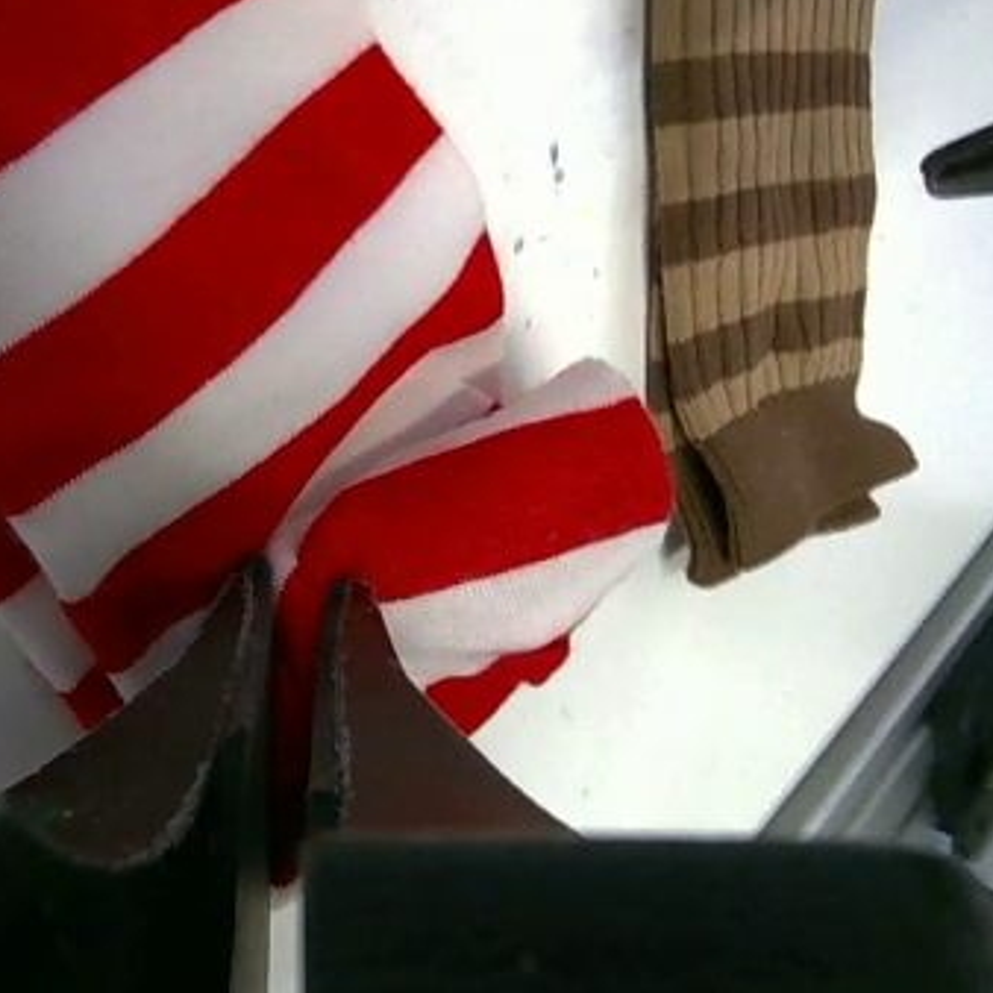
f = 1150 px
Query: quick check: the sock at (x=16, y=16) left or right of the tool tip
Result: left
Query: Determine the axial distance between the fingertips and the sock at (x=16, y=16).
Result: 2.8 cm
